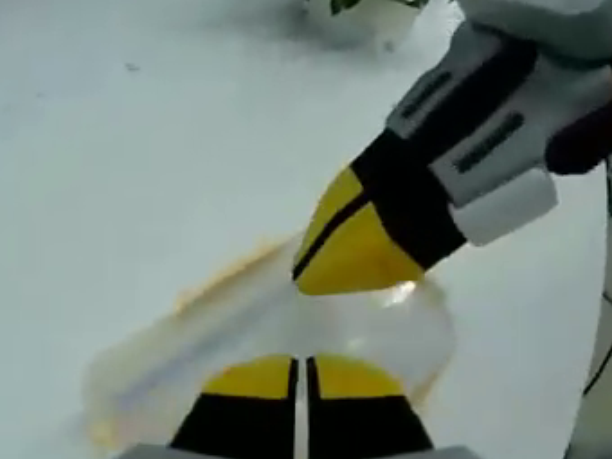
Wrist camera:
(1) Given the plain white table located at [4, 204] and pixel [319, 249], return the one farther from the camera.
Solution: The plain white table located at [4, 204].
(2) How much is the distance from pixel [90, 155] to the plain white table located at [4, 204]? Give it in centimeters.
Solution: 9.5 centimeters.
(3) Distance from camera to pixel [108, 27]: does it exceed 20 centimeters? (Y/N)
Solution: Y.
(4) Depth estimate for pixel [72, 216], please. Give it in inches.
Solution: 10.1 inches.
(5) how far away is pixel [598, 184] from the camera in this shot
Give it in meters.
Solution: 0.541 meters.
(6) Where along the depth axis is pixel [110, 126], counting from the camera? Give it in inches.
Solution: 13.1 inches.
